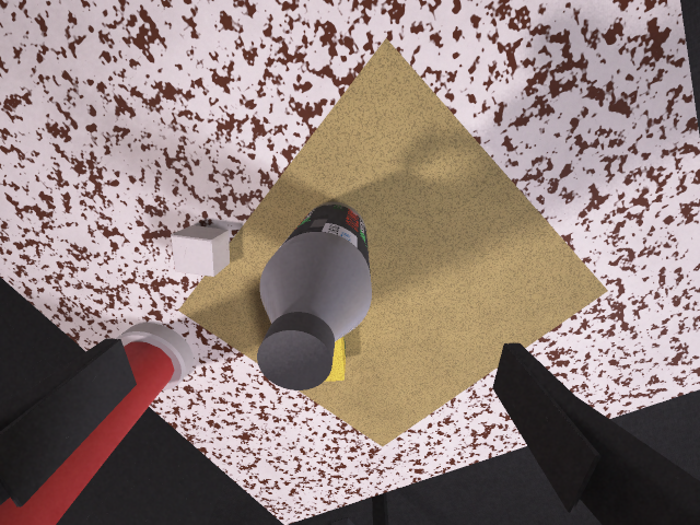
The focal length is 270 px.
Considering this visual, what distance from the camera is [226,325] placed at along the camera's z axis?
327mm

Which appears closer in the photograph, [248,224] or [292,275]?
[292,275]

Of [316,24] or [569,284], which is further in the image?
[569,284]

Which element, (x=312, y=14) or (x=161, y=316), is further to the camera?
(x=161, y=316)

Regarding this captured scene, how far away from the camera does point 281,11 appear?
0.709 ft

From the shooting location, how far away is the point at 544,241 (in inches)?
10.91

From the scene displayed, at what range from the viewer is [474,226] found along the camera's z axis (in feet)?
0.899

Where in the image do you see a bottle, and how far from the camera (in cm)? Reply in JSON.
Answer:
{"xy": [314, 292], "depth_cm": 12.8}

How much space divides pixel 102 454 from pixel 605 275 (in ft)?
1.647

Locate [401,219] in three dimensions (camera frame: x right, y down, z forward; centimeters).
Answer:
(5.2, -4.3, 27.4)

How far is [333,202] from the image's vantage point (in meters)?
0.263

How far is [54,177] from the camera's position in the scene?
27.0 centimetres

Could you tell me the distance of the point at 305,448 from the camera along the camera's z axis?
0.404 metres

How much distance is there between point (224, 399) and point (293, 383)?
0.328 m

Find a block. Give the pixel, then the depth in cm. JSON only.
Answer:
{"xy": [200, 251], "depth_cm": 25.3}

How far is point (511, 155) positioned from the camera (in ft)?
0.818

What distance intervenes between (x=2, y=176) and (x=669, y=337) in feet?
2.400

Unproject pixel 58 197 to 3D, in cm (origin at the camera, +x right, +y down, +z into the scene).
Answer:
(-29.4, -6.6, 27.7)

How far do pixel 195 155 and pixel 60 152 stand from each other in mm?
130
